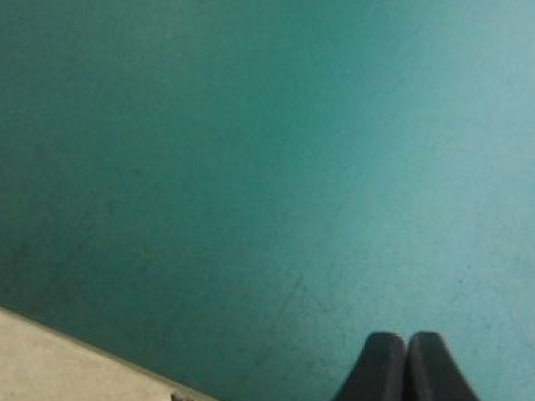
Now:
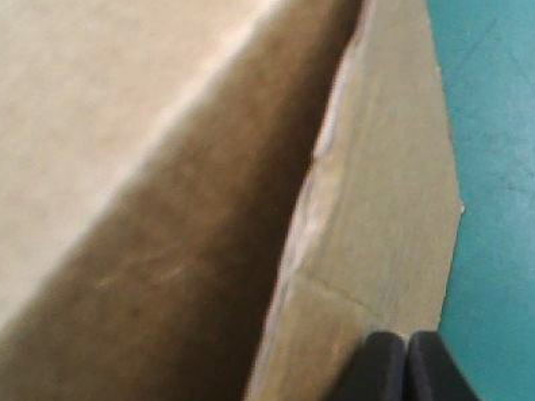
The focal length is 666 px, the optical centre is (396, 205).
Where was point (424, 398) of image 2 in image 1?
on the gripper
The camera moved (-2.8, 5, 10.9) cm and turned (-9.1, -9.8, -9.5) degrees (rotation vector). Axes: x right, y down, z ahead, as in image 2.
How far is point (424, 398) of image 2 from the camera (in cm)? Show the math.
Match in image 1: it moves with the camera, so can't triangulate
Estimated depth ≈ 9.4 cm
